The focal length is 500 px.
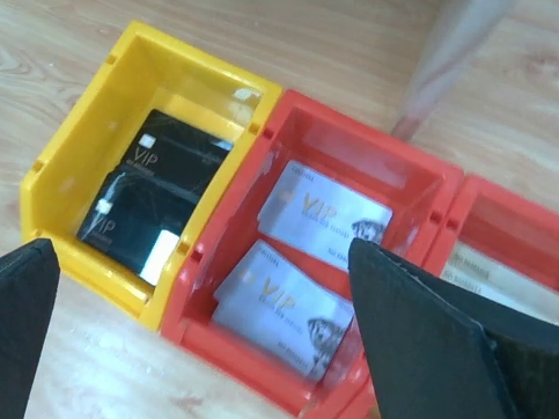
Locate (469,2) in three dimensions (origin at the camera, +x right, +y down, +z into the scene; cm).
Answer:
(8.4, -9.3, 23.5)

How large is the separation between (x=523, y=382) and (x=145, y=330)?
321mm

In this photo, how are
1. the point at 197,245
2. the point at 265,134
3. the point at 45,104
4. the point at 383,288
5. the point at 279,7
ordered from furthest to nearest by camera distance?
the point at 279,7, the point at 45,104, the point at 265,134, the point at 197,245, the point at 383,288

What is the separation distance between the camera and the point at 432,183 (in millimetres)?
326

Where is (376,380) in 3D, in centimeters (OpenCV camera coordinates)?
(2.4, 4.3, 13.3)

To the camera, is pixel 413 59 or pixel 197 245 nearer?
pixel 197 245

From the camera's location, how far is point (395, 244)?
0.34 m

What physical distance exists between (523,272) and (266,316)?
0.574ft

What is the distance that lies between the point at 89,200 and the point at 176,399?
16.4 cm

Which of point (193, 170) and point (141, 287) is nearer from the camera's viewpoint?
point (141, 287)

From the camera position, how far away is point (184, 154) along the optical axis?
38.5 cm

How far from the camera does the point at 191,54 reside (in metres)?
0.33

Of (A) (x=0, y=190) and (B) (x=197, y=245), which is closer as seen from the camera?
(B) (x=197, y=245)

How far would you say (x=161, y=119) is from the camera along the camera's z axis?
0.39 metres

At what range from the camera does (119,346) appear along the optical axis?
35.6 cm

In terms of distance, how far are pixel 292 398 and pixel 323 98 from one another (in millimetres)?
228

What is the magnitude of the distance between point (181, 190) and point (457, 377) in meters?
0.31

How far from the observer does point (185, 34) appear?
1.374 ft

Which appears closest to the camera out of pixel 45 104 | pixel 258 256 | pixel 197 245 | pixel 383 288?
pixel 383 288

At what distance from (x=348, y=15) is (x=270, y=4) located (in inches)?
2.66

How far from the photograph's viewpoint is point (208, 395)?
351mm

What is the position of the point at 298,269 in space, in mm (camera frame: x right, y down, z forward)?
(12, 43, 368)

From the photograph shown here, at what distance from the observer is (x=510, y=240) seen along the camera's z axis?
33.7cm
